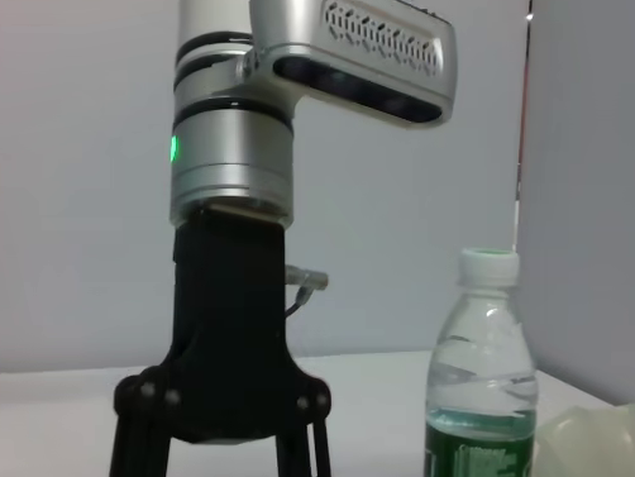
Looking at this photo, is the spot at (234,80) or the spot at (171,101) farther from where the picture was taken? The spot at (171,101).
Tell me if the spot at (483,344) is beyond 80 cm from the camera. No.
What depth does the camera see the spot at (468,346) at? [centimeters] 40.5 cm.
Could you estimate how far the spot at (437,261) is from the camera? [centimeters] 90.6 cm.
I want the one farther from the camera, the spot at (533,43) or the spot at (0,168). The spot at (533,43).
